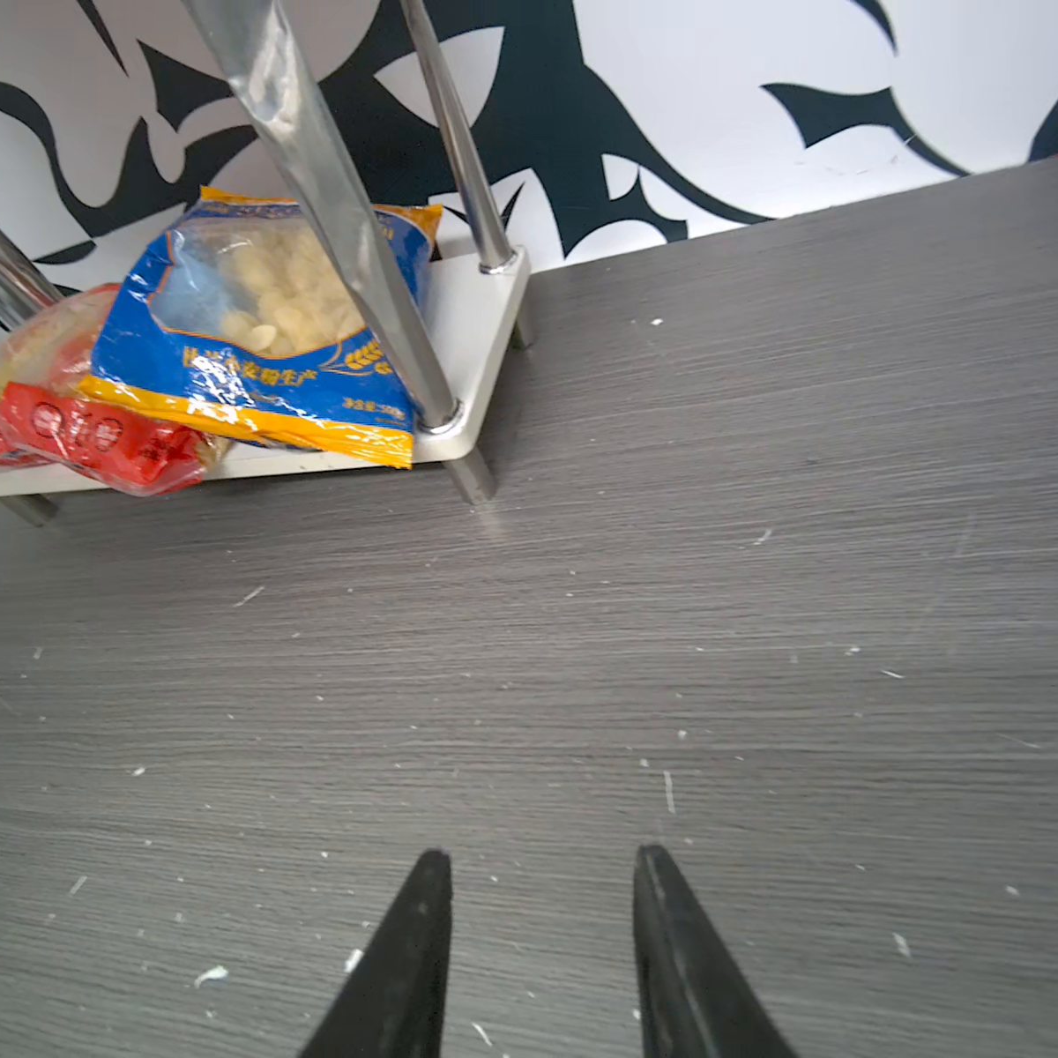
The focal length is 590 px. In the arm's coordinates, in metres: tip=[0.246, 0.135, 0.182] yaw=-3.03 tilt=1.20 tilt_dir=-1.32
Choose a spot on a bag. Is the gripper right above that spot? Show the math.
Bag: at (238, 350)
Spot straight below the gripper: (696, 987)
Offset right in the image ≈ -0.193 m
Offset up in the image ≈ 0.274 m
Image right, in the arm's axes = (cos(yaw), sin(yaw)) = (cos(-3.03), sin(-3.03)) = (-0.994, -0.111)
Image up, in the arm's axes = (-sin(yaw), cos(yaw)) = (0.111, -0.994)
Move = offset right × image right + offset up × image up = -0.193 × (-0.994, -0.111) + 0.274 × (0.111, -0.994) = (0.222, -0.251) m
Goal = tip + move = (0.246, 0.135) + (0.222, -0.251) = (0.468, -0.116) m
Length of the move = √(0.222² + (-0.251)²) = 0.335 m
Lined up (within 0.02 m)? 0.335 ≥ 0.02, so no
